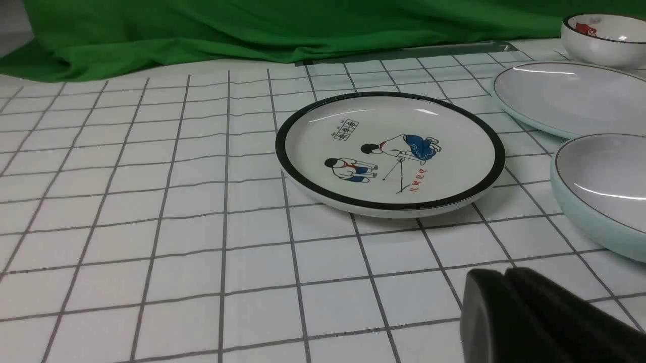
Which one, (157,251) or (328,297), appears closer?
(328,297)

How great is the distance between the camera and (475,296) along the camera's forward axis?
0.107 metres

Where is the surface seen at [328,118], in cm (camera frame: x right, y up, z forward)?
(0.4, 6.7, 43.9)

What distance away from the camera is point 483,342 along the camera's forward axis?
0.323ft

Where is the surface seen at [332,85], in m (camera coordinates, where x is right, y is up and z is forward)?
(0.010, 0.117, 0.524)

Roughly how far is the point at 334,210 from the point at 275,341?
117 millimetres

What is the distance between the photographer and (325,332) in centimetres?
25.9

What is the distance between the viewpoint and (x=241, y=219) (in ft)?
1.109

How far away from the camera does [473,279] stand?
0.360ft

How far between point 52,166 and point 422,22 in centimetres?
46.8

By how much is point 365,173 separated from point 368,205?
6.9cm

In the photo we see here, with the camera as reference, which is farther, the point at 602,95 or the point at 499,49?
the point at 499,49

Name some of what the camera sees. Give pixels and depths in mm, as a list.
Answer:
- bowl [603,186]: 367 mm

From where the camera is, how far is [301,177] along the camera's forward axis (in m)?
0.341

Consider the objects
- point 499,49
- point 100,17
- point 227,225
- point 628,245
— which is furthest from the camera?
point 499,49

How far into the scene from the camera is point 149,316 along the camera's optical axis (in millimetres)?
269

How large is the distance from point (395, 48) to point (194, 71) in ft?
0.857

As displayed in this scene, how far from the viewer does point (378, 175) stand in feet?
1.225
